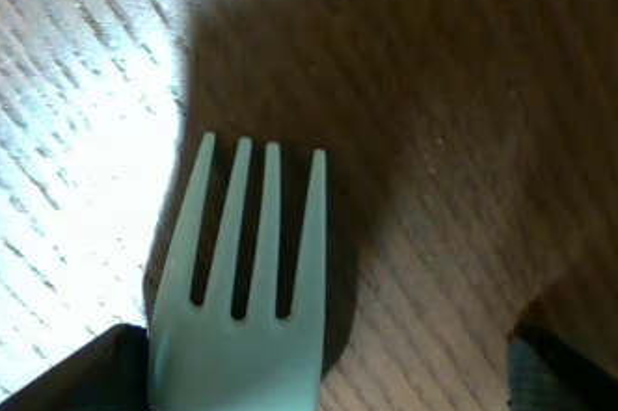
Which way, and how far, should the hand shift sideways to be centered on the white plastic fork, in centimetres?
1.1cm left
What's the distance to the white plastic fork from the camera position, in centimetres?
8.3cm
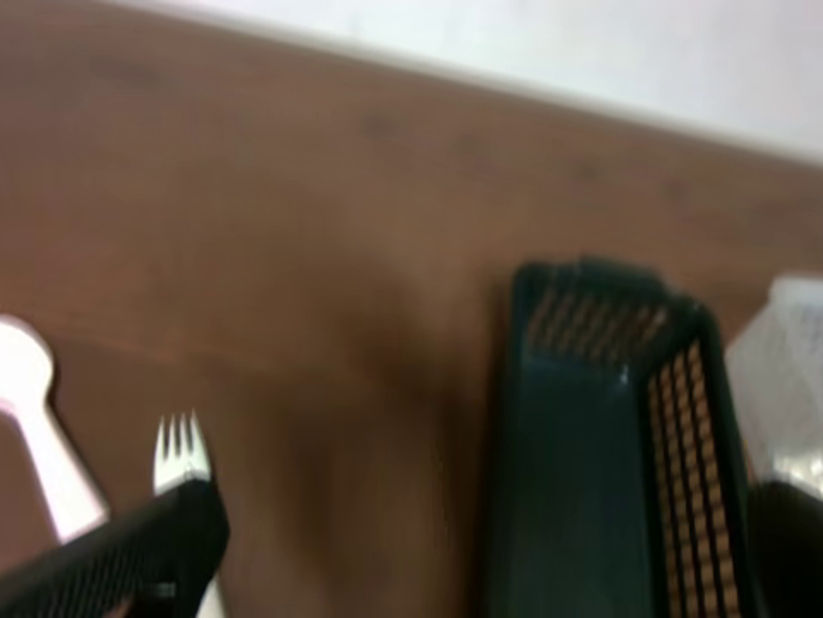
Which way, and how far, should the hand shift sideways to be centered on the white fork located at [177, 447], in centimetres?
16.3cm left
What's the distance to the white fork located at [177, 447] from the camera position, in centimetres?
30.1cm
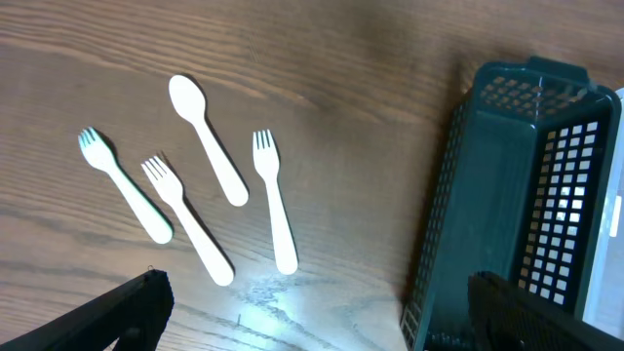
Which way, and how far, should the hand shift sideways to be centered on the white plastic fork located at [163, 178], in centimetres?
16.9cm left
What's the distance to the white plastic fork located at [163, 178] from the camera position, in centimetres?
35.3cm
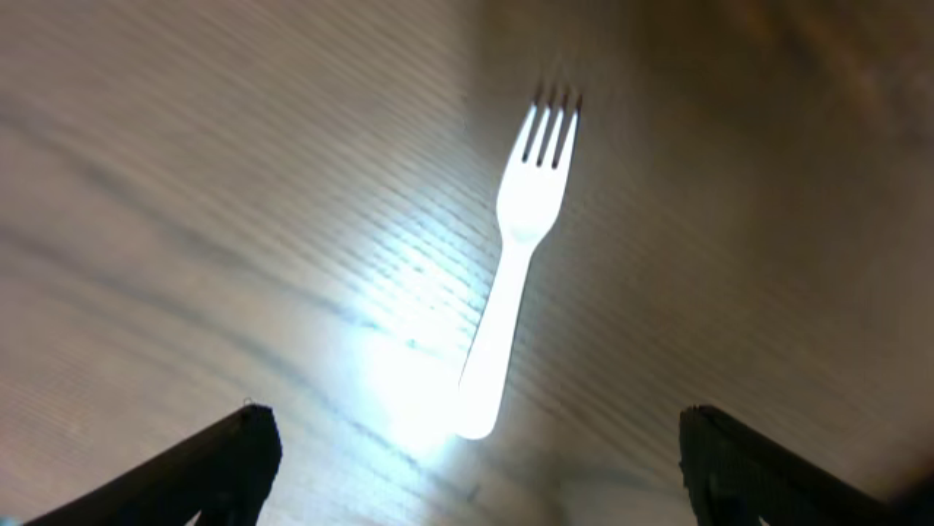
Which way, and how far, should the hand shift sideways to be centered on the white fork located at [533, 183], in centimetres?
2.6cm right
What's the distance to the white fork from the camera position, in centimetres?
19.6cm
